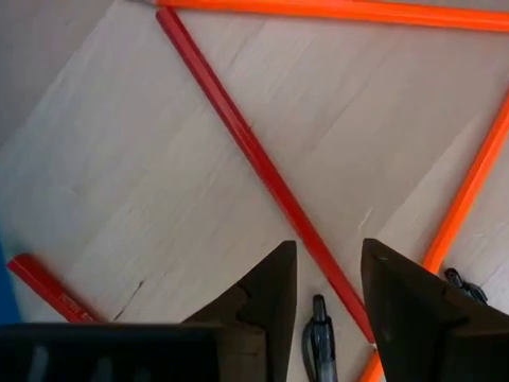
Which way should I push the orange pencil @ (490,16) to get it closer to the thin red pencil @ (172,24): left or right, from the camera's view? Left
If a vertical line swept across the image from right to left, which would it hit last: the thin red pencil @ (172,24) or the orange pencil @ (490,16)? The thin red pencil
